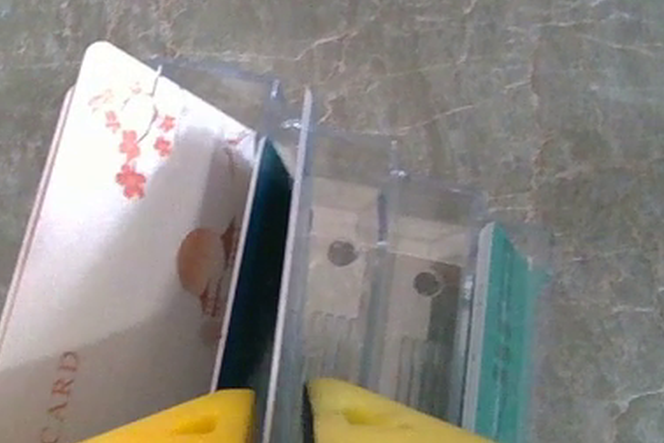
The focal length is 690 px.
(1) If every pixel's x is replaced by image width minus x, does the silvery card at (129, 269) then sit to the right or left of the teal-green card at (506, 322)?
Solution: right
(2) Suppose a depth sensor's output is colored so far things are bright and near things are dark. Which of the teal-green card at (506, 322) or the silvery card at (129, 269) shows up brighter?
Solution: the teal-green card
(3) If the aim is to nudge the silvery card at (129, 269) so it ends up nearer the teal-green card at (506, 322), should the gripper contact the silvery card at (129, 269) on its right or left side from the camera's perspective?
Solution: left
